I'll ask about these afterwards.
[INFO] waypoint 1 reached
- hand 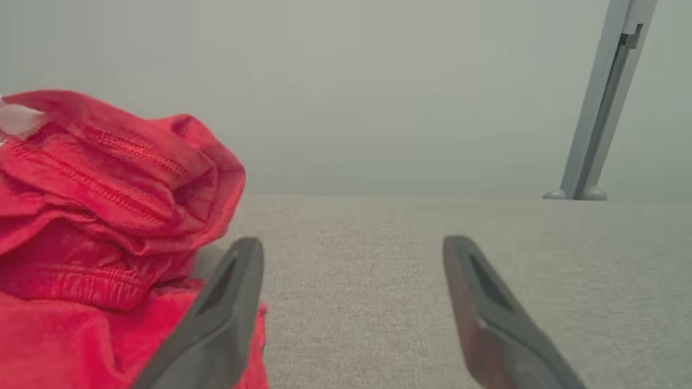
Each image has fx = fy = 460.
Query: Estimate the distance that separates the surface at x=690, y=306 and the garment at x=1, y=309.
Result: Roughly 392 mm in a straight line.
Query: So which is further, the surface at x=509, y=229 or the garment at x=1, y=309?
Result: The surface at x=509, y=229 is farther.
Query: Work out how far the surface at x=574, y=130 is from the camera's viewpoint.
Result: That's 715 mm.
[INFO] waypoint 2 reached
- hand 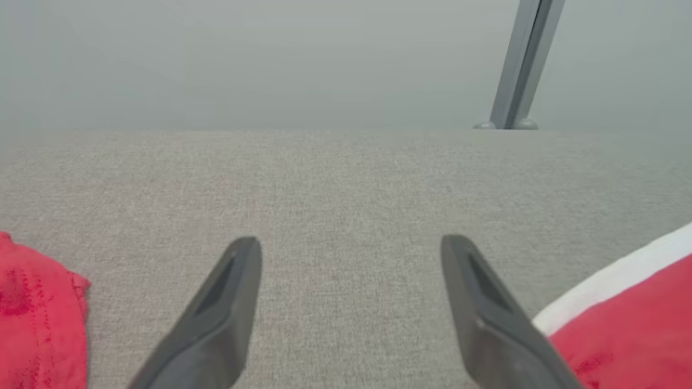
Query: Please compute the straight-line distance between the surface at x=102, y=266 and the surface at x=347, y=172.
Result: I'd say 162 mm.
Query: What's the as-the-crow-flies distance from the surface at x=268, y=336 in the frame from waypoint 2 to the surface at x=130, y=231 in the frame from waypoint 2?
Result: Close to 113 mm.
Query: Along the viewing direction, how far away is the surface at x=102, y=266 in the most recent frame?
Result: 232 mm, roughly.
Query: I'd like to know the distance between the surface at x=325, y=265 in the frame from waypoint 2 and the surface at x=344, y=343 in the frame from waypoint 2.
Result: About 50 mm apart.
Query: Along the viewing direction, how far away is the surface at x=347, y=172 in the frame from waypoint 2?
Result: Somewhere near 322 mm.
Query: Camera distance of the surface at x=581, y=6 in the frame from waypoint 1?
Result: About 631 mm from the camera.
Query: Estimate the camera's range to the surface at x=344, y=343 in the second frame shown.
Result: That's 195 mm.
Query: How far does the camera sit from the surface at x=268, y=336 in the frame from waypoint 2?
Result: Looks like 198 mm.
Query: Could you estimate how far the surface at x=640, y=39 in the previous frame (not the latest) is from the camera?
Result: Looks like 654 mm.
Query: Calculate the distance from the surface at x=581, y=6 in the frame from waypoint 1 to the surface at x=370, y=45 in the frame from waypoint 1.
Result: Straight line: 300 mm.
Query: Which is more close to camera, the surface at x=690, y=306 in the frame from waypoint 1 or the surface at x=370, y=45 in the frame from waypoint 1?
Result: The surface at x=690, y=306 in the frame from waypoint 1 is the nearer one.
